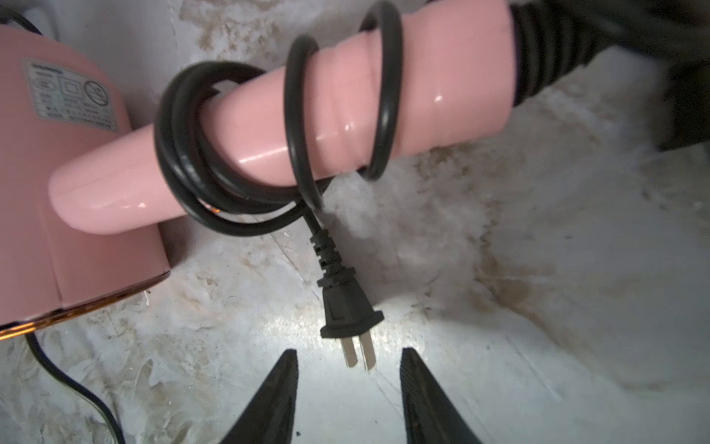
Question: Tell me whether the jaws would still fall short of the dryer once pushed 0.05 meters along their axis. Reply YES or NO.
Answer: NO.

Question: The grey sticker right of the gripper? Reply YES or NO.
Answer: NO.

Question: how much do i slide the jaws over and up or down so they're lined up on the dryer
(Unit: metres) Roughly is fine.
Answer: left 0.11 / up 0.06

Question: If the jaws kept going straight ahead, would they pass within 0.027 meters of the plug? Reply YES or NO.
Answer: YES.

Question: If the hand keeps moving straight where it points, how far until the fingertips are level with the grey sticker, in metres? Roughly is fine.
Answer: 0.06

